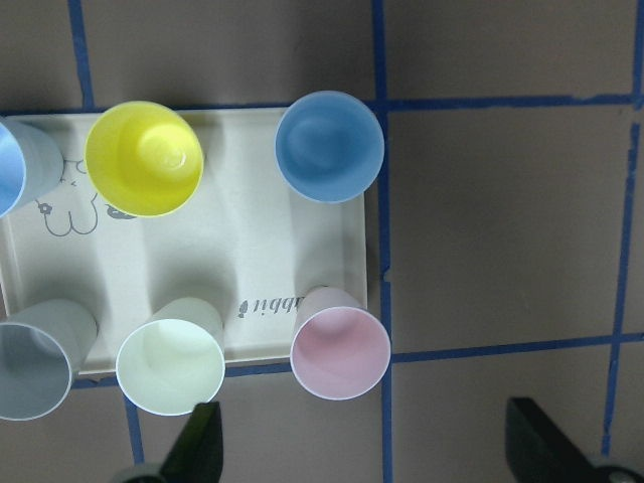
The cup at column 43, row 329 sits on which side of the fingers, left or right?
left
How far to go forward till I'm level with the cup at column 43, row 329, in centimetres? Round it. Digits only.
13
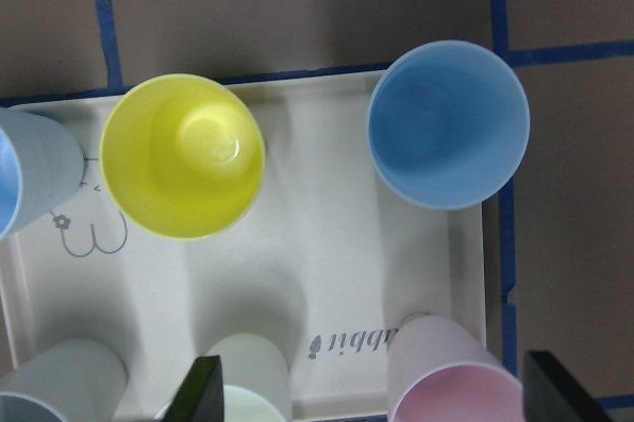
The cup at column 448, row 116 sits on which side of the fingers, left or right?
right
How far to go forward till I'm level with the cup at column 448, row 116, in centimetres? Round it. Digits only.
16
